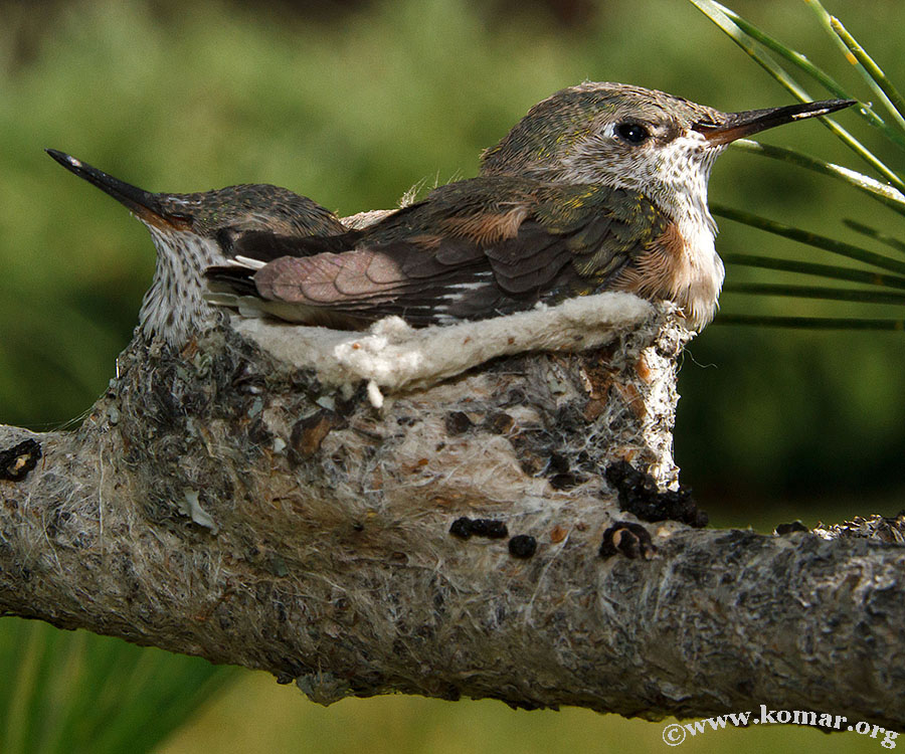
What's your best estimate of how long the hummingbird nest seen at (379, 476) is, in millimeters? A rough figure will do. Use a full sentence. The length of the hummingbird nest seen at (379, 476) is about 50 mm.
